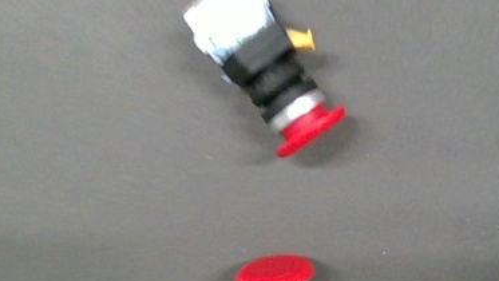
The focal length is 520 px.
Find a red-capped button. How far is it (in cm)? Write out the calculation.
Location: (277, 276)
Edges: (236, 276), (312, 276)
Size in the image = 312 - 236 = 76 px
Physical size ≈ 3.8 cm
Distance from the camera = focal length × physical size / size in the image = 520 × 3.8 / 76 = 26.0 cm
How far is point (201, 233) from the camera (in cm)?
27.3
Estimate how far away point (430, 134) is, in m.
0.259
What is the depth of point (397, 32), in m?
0.250
